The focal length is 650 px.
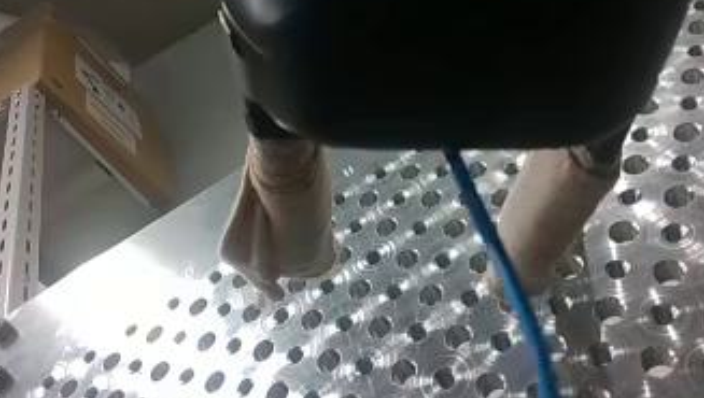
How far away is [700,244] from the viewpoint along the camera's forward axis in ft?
0.601

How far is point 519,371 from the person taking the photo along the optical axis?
0.597 feet

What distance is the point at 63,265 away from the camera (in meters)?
1.488

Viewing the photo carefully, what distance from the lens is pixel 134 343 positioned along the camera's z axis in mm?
265

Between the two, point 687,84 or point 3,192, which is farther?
point 3,192

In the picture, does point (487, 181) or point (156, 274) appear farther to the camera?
point (156, 274)

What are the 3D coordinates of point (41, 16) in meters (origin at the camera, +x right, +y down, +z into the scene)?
(-0.734, -0.434, 1.603)

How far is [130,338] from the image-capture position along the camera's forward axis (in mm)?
268

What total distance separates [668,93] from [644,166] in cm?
3.5

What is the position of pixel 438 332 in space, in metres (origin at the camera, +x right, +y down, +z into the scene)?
(0.027, 0.042, 0.203)

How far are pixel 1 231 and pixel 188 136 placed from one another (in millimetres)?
923

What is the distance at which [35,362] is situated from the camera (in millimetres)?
286

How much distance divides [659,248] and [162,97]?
79.00 inches

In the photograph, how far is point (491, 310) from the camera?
199 mm

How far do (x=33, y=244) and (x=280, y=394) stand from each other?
31.81 inches

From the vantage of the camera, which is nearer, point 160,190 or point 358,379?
point 358,379

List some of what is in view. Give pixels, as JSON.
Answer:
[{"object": "blue cable", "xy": [504, 278]}]

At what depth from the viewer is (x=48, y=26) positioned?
154.0 cm
